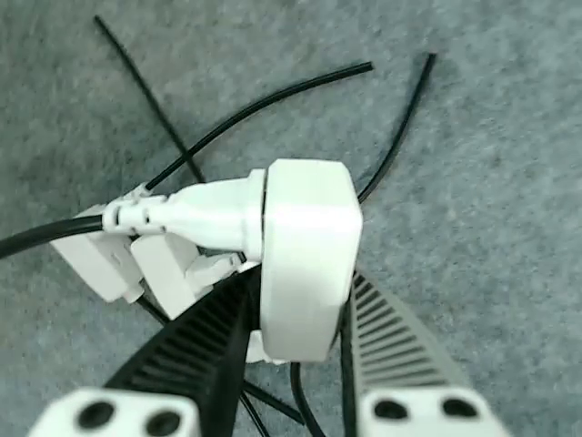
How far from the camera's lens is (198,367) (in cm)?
8.9

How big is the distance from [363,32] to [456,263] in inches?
4.51

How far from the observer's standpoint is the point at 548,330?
0.20 metres

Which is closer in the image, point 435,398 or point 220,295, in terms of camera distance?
point 435,398

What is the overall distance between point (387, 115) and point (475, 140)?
0.130 feet

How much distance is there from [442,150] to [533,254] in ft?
0.21

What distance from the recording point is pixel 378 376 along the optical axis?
0.278 ft

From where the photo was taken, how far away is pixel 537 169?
17.9 centimetres

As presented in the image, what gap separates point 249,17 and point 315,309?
0.463 feet

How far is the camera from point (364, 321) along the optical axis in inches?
4.06

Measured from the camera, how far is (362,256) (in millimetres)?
206

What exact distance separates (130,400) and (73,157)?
0.623 feet

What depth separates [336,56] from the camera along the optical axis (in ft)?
0.61

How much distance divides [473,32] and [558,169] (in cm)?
6.9

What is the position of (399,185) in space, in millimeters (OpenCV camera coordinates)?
(51, -16, 193)

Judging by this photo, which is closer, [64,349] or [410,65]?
[410,65]

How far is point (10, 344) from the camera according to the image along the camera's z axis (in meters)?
0.28

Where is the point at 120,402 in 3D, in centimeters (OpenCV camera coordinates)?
(-3.1, 3.3, 7.4)

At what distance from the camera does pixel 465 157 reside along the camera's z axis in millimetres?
184

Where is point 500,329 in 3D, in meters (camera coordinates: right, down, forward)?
(0.102, 0.053, 0.200)

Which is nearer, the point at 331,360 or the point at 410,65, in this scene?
the point at 410,65

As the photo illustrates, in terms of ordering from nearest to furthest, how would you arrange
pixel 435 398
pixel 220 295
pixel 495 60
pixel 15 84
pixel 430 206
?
pixel 435 398 < pixel 220 295 < pixel 495 60 < pixel 430 206 < pixel 15 84

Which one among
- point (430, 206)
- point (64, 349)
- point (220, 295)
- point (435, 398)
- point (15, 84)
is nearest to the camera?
point (435, 398)
